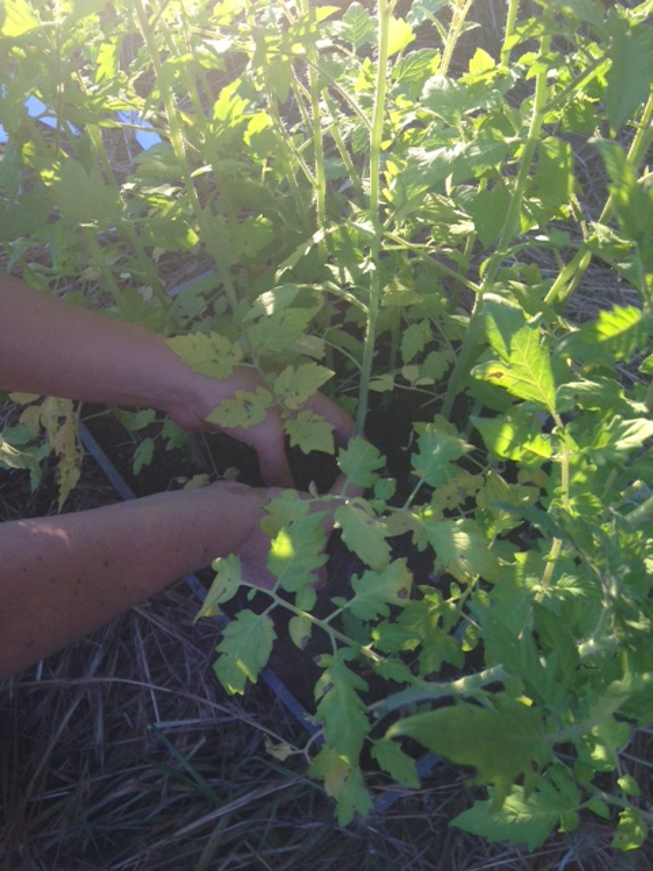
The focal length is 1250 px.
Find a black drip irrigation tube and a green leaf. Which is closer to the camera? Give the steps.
Black drip irrigation tube: at (223, 622), depth ≈ 143.8 cm
Green leaf: at (482, 739), depth ≈ 81.4 cm
Depths: 81.4 < 143.8
Answer: green leaf
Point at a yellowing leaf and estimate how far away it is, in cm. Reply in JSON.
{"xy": [63, 442], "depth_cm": 134.5}
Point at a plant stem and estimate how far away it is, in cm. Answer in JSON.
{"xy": [505, 234], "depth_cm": 115.5}
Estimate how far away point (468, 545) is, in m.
1.112
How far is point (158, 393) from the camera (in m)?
1.350
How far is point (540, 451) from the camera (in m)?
1.037
